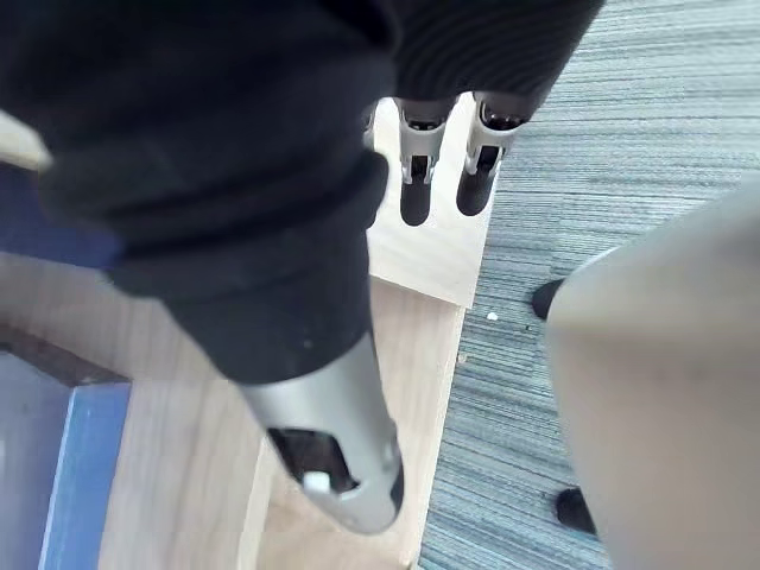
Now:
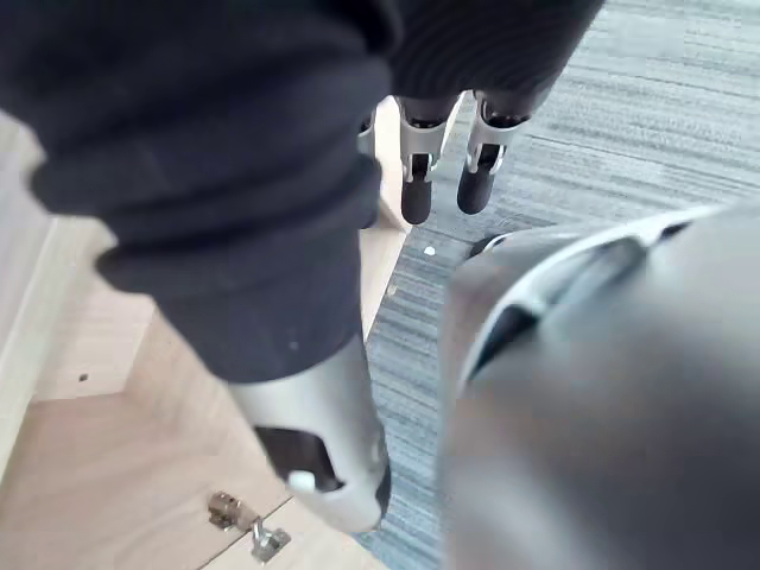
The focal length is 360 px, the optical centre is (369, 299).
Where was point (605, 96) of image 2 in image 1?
[640, 141]
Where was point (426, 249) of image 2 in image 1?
[489, 315]
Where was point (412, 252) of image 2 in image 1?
[475, 318]
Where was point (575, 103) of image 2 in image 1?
[610, 153]
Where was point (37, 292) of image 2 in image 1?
[252, 533]
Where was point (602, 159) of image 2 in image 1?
[651, 203]
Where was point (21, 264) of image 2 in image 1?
[239, 515]
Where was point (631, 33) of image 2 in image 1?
[654, 74]
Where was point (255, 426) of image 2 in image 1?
on the gripper
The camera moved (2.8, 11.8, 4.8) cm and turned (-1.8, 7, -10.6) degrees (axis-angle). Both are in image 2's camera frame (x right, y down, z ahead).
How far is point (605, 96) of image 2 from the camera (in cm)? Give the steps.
Match in image 1: (640, 141)
Lens distortion: small
Corrected for the turn = (640, 141) rotated by (1.8, -7, 10.6) degrees = (602, 186)
Parallax in y = 186 − 96 = 90 px
Pixels from centre = 186 − 299 = -113 px
Depth = (focal length × move down − pixels from centre × move ahead) ÷ parallax = (360 × 11.8 − (-113) × 4.8) ÷ 90 = (4248 − (-542.4)) ÷ 90 = 4790.4 ÷ 90 = 53.2 cm
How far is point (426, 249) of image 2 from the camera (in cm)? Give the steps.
Match in image 1: (489, 315)
Lens distortion: small
Corrected for the turn = (489, 315) rotated by (1.8, -7, 10.6) degrees = (438, 321)
Parallax in y = 321 − 249 = 72 px
Pixels from centre = 321 − 299 = 22 px
Depth = (focal length × move down − pixels from centre × move ahead) ÷ parallax = (360 × 11.8 − 22 × 4.8) ÷ 72 = (4248 − 105.6) ÷ 72 = 4142.4 ÷ 72 = 57.5 cm
